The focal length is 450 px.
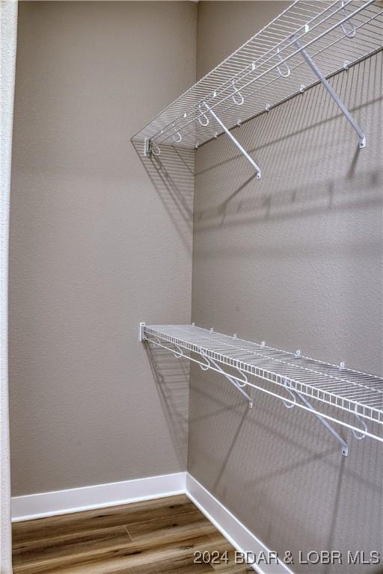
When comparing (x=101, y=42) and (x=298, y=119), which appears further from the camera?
(x=101, y=42)

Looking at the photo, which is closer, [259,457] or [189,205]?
[259,457]

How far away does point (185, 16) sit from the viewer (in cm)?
216

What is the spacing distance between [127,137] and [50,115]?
35cm

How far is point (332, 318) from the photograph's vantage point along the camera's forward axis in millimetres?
1284

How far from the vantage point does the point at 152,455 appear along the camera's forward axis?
2176 millimetres

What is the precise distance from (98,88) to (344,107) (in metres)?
1.27

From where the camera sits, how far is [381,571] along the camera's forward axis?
1.09 m

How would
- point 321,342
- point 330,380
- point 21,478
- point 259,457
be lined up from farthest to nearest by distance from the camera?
point 21,478 → point 259,457 → point 321,342 → point 330,380

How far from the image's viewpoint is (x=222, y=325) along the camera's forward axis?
1929 millimetres

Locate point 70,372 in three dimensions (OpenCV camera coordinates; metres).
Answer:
(-0.53, 0.38, 2.01)

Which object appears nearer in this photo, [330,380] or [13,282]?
[330,380]

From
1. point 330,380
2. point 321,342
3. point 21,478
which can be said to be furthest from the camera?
point 21,478

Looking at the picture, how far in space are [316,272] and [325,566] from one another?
836 millimetres

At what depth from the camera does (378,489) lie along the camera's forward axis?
1110 millimetres

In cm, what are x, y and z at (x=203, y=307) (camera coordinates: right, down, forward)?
(6, 10, 212)

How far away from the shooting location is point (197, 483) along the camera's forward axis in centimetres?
213

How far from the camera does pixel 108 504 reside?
2.07 meters

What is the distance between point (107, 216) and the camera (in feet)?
6.75

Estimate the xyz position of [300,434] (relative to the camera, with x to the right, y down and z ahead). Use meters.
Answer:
(0.34, 0.46, 1.40)

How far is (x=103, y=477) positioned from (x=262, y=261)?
4.08ft

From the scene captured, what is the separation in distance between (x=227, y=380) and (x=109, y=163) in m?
1.10

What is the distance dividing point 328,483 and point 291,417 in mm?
229
